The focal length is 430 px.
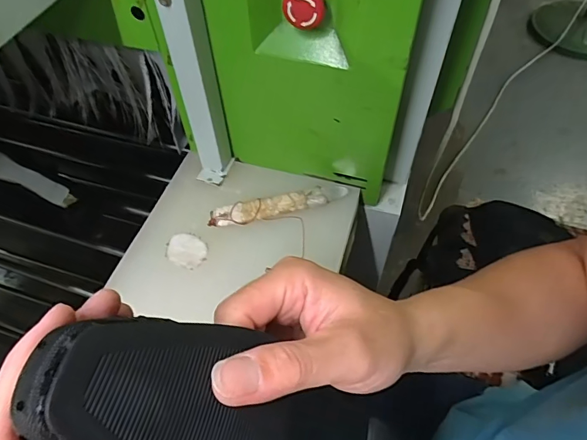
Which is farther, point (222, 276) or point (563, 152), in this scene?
point (563, 152)

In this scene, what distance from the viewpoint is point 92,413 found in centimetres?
15.1

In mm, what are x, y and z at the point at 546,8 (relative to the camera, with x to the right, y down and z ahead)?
(1105, -927, 1890)

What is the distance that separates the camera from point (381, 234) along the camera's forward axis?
58.3cm

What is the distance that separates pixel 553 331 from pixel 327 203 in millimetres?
258

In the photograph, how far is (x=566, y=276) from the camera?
0.358 metres

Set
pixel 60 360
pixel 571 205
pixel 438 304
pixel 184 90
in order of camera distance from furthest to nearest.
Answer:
pixel 571 205
pixel 184 90
pixel 438 304
pixel 60 360

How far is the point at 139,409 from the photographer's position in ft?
0.544

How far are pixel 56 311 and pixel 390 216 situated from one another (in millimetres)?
439

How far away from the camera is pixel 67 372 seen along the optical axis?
0.149m

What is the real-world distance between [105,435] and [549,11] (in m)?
2.336

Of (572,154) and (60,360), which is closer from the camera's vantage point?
(60,360)

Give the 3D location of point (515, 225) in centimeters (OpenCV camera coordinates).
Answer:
(35.7, 0.8, 70.6)

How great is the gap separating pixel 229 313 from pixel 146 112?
1.407 feet

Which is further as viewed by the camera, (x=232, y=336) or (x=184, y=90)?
(x=184, y=90)

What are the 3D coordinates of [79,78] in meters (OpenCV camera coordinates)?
(-0.274, -0.181, 0.537)

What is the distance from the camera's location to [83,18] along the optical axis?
0.466m

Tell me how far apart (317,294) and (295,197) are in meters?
0.283

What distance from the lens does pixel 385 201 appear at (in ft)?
1.851

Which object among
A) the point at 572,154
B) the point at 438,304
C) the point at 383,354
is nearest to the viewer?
the point at 383,354

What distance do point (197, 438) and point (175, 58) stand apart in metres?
0.354

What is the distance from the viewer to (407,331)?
0.820ft

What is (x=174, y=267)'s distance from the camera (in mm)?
474
